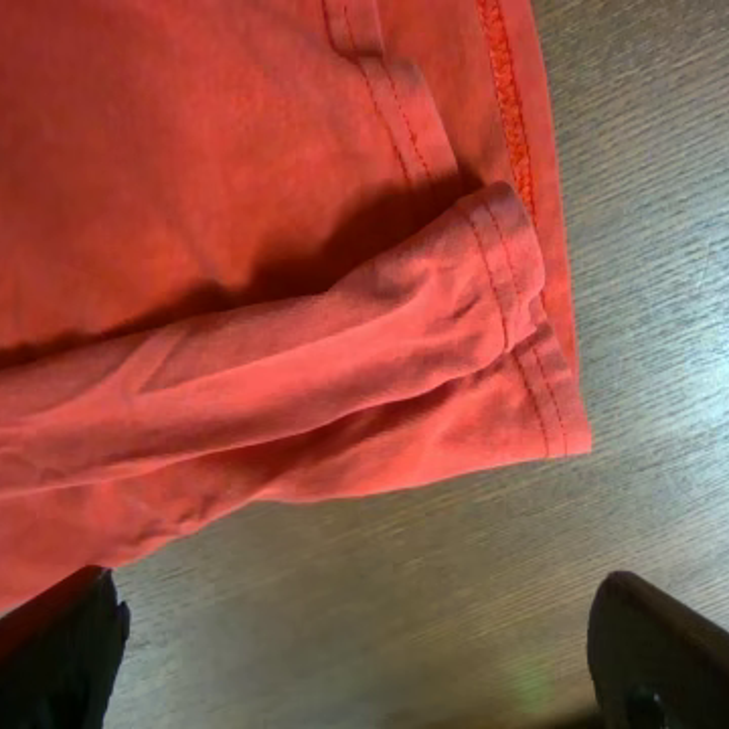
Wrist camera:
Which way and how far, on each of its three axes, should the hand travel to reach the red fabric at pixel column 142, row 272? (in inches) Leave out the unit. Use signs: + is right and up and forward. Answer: (-2.8, +0.3, +5.3)
